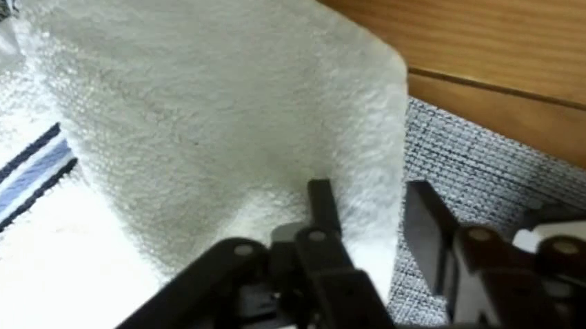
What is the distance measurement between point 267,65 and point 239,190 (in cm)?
4.1

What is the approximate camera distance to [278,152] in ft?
0.52

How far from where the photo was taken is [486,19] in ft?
0.65

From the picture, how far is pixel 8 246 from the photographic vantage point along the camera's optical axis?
0.15 m

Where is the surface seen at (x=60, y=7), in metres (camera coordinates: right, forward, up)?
(-0.070, 0.148, 0.047)

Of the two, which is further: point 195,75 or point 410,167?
point 410,167

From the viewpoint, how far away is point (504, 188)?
0.737 ft

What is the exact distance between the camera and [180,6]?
0.515 ft

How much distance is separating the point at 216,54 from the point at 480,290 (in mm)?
102

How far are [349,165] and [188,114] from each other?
2.08 inches

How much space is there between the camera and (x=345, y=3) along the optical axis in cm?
19.3

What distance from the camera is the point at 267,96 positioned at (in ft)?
0.52

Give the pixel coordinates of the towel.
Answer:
(222, 73)

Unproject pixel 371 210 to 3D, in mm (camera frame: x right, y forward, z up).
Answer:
(25, 164, -15)

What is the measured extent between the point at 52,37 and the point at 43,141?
0.03 meters

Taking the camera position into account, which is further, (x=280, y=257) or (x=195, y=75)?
(x=195, y=75)

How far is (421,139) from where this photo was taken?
0.21 m

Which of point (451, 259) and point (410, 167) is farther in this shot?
point (410, 167)
